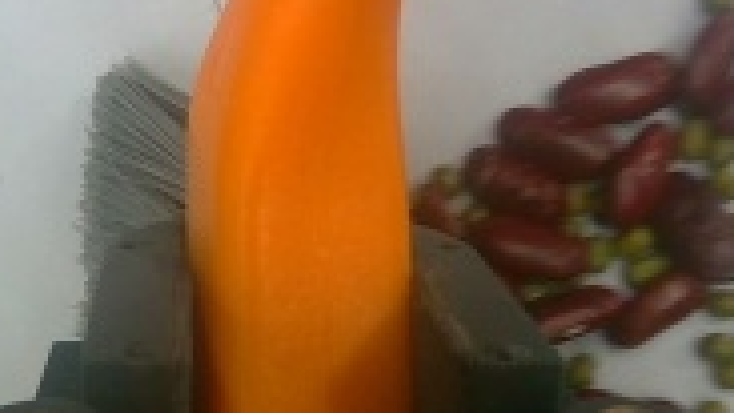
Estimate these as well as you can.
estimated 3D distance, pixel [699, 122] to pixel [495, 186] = 1.2 in
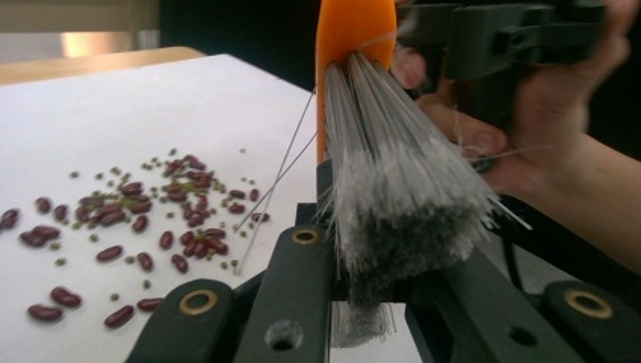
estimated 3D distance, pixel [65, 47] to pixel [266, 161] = 67.6 in
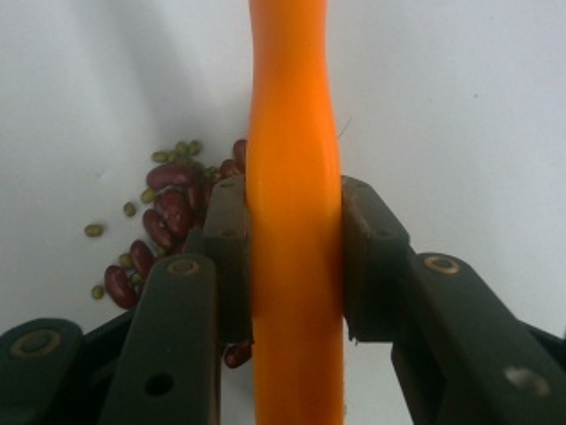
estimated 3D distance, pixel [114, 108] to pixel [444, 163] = 5.8 in
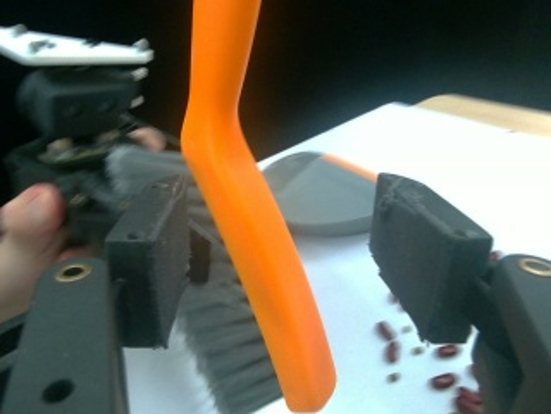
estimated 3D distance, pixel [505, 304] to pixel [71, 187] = 6.9 in
